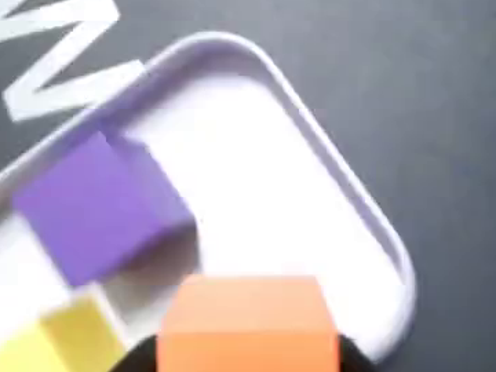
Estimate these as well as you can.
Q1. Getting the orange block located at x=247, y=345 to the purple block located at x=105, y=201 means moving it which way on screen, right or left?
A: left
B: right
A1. A

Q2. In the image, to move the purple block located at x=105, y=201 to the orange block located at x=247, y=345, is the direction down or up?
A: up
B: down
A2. B

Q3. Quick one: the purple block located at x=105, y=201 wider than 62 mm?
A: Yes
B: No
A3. B

